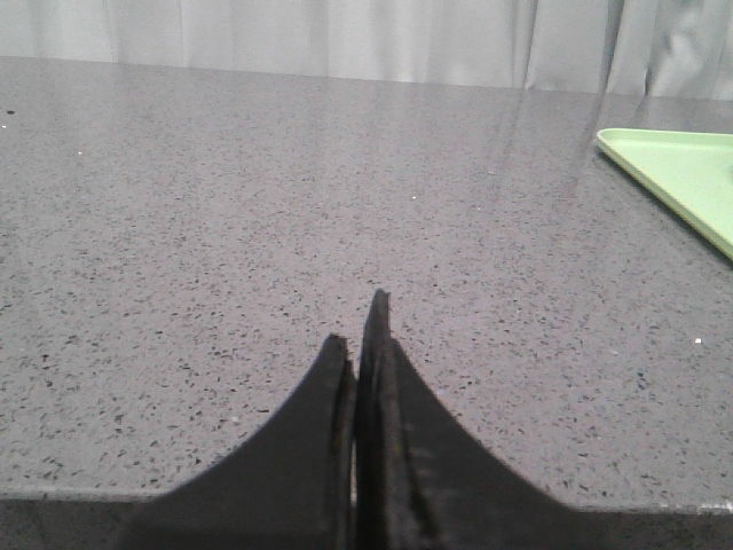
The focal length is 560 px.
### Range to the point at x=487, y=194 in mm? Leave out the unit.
411

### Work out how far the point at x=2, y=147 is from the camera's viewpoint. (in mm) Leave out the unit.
436

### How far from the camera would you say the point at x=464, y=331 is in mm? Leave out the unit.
258

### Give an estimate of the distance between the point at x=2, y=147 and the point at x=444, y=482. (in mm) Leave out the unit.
483

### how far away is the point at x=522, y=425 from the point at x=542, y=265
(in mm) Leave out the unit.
131

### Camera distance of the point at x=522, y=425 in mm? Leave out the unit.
208

